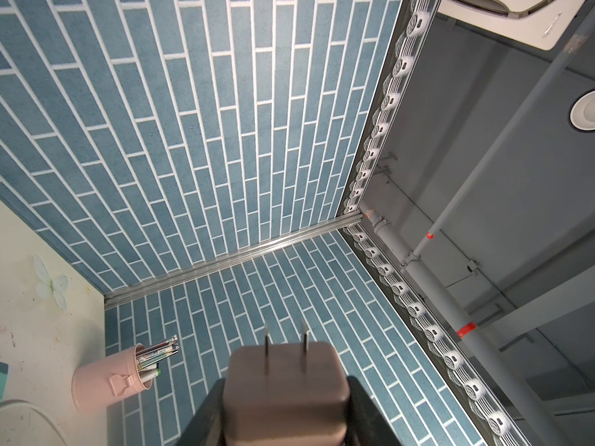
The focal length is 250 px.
What's the depth of the surface at (81, 54) in this frame?
Answer:
Roughly 15.0 inches
If you measured straight from the surface at (131, 111) to the surface at (276, 422) with a ruler, what would you get?
Answer:
Roughly 21.5 inches
the surface at (298, 245) further than 82 inches from cam
Write 1 for yes and 0 for no.
Answer:
0
